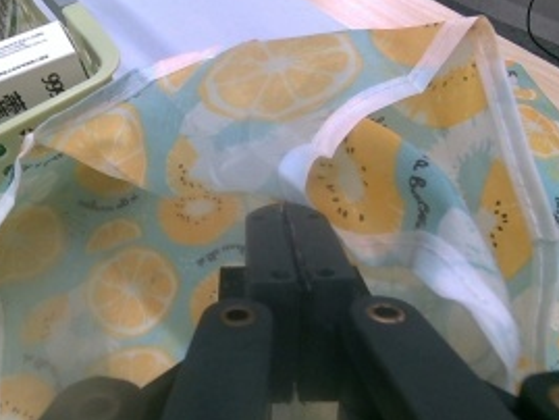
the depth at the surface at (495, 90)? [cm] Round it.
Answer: I'd say 15 centimeters.
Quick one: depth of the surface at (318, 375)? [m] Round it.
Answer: It's roughly 0.08 meters from the lens.
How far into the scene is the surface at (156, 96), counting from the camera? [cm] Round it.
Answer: 17 centimeters.
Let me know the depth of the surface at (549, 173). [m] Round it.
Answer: 0.27 meters.
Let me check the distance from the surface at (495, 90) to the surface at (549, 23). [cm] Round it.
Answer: Around 152 centimeters, point to point.
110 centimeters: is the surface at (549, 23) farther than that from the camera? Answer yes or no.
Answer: yes
